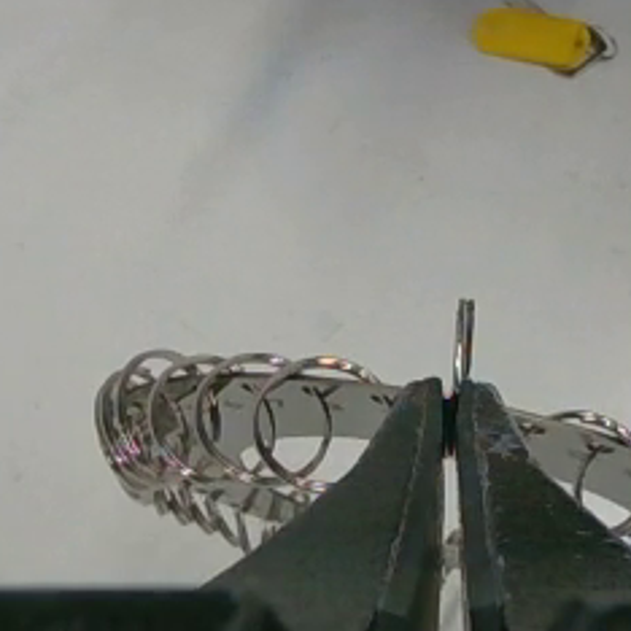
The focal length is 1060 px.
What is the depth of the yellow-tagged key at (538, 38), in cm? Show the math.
True span ~ 5.6 cm
Edge pixels: (474, 22), (607, 56)
Apparent span = sqrt((607 - 474)**2 + (56 - 22)**2) = 137 px
Depth = focal length * true span / apparent span = 1060 * 5.6 / 137 = 43.3 cm
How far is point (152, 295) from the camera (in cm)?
39.1
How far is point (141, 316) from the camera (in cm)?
38.8
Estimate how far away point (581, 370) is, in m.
0.356
